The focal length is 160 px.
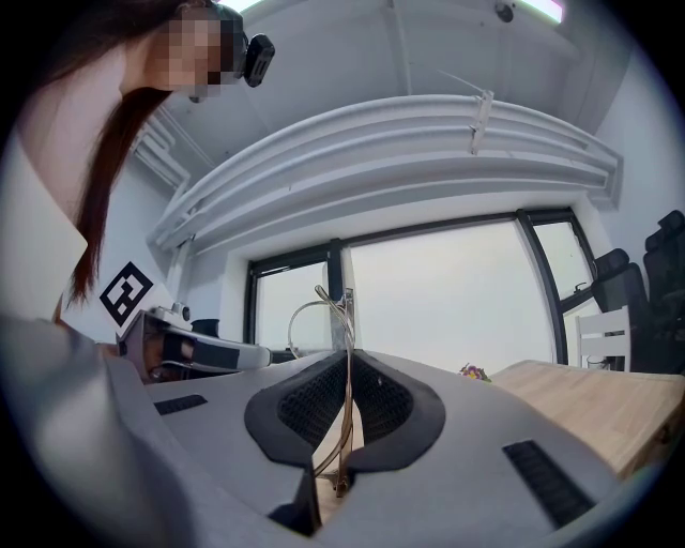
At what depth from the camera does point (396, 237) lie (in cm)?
124.2

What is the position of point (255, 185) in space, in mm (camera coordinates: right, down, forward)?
(-629, -588, 929)

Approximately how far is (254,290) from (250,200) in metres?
0.826

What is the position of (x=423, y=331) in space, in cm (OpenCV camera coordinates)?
(51.8, 40.7, 102.0)

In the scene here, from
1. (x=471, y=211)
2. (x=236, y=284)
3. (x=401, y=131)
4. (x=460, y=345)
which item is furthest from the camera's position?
(x=236, y=284)

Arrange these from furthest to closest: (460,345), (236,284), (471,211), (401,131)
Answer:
(236,284) > (471,211) > (460,345) > (401,131)

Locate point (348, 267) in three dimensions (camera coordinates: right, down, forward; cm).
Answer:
(0.2, -4.2, 127.8)

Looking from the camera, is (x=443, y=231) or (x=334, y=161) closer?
(x=334, y=161)

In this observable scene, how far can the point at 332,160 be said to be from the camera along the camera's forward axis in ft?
2.710

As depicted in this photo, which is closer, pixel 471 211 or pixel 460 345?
pixel 460 345

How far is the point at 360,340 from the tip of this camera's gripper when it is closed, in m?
1.105

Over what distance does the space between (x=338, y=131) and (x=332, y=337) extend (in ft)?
4.153

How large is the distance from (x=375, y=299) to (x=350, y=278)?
0.246 m

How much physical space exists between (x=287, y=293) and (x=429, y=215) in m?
1.306

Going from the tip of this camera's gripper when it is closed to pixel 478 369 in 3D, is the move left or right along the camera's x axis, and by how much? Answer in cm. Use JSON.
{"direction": "right", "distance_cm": 44.4}

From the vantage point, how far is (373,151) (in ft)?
2.592

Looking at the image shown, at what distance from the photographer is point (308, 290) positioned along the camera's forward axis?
128.9cm

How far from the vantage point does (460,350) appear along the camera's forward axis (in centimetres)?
90.9

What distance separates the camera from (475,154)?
72.9 centimetres

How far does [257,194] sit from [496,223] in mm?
1901

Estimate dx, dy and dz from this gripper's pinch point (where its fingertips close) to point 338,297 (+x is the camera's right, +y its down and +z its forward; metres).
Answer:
(-0.060, 0.122, 1.027)

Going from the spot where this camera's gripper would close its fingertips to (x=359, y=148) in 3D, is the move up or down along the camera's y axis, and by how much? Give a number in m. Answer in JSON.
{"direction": "up", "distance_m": 0.754}

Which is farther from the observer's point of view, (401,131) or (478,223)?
(478,223)

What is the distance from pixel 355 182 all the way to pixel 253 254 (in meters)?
1.096

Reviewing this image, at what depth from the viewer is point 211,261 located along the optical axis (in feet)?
4.296

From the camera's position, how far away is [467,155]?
78.5cm

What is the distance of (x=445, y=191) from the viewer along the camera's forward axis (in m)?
0.919
